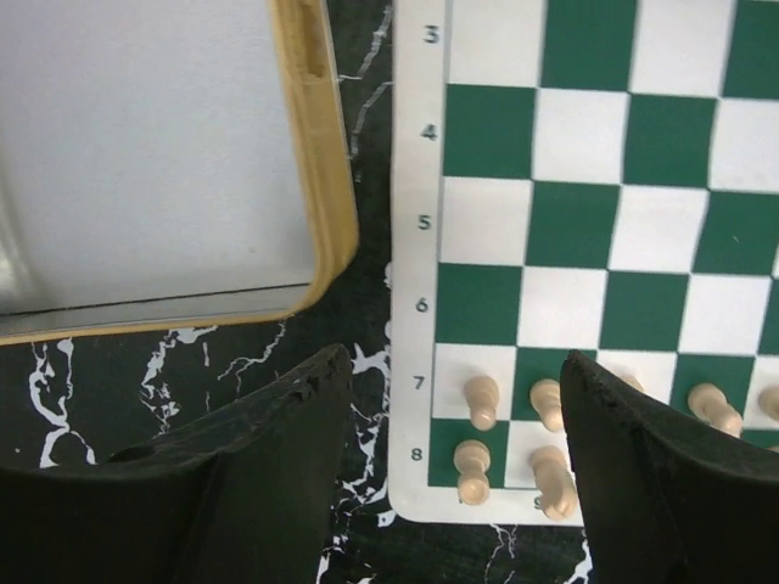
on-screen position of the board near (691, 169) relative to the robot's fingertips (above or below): above
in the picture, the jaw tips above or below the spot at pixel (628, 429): above
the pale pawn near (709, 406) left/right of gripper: right
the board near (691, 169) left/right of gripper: right
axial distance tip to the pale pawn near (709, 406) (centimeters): 3.1
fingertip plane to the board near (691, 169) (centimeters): 9.8
